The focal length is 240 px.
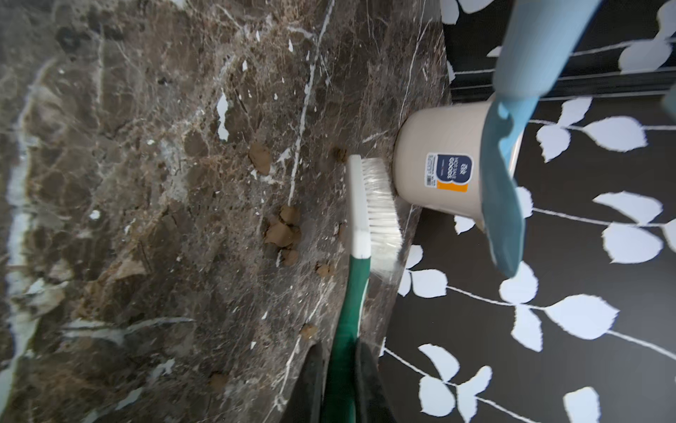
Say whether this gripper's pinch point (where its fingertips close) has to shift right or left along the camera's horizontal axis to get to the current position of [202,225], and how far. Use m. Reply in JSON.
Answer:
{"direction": "left", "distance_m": 0.101}

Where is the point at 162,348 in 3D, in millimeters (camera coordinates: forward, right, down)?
(172, -126, 89)

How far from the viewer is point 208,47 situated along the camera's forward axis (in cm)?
16.0

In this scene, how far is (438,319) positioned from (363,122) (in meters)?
0.500

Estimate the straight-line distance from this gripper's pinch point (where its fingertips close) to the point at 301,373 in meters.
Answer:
0.023

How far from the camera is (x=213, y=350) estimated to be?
208 mm

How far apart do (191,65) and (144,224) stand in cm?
10.1

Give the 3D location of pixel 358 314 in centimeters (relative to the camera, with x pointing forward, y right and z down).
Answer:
(10.6, 1.1, 4.1)

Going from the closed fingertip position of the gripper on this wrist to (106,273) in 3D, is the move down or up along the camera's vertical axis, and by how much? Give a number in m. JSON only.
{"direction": "up", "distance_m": 0.020}

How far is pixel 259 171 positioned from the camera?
0.692ft

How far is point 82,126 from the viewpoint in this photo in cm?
12.1

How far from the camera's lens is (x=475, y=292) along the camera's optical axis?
0.574 m

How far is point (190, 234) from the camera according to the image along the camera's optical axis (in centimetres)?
17.4

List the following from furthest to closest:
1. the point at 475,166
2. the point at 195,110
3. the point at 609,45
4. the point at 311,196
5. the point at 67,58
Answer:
the point at 609,45 → the point at 475,166 → the point at 311,196 → the point at 195,110 → the point at 67,58

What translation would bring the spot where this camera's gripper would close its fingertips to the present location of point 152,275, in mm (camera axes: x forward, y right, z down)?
(63, -123, -14)

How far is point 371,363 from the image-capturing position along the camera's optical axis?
3.09 inches

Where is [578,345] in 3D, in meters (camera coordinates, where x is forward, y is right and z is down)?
(0.463, 0.480, 0.234)

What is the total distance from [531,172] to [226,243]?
713 millimetres

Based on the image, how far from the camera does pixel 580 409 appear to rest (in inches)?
17.21

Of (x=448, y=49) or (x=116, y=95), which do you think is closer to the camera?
(x=116, y=95)

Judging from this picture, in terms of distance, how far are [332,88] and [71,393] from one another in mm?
305

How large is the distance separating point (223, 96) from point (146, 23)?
51 millimetres

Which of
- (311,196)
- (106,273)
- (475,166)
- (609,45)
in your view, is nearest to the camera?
(106,273)

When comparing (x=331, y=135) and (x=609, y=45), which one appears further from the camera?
(x=609, y=45)

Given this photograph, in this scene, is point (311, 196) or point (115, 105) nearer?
point (115, 105)

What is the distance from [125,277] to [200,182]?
0.235 feet

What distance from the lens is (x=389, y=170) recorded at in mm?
437
